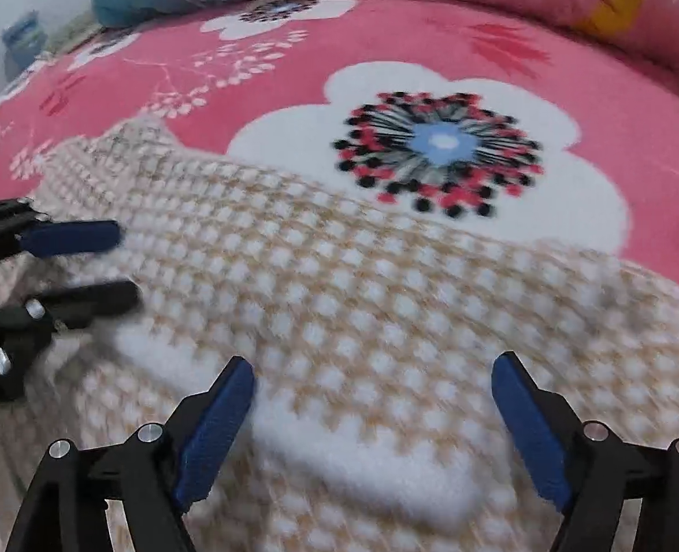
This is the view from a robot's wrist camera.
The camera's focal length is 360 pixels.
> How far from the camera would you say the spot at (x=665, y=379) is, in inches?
approximately 3.4 in
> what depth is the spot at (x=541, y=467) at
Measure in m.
approximately 0.066 m
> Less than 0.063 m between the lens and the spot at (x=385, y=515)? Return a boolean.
false
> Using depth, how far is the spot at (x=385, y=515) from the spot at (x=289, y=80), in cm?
approximately 31.2 cm
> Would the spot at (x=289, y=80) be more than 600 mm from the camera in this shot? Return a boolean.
false
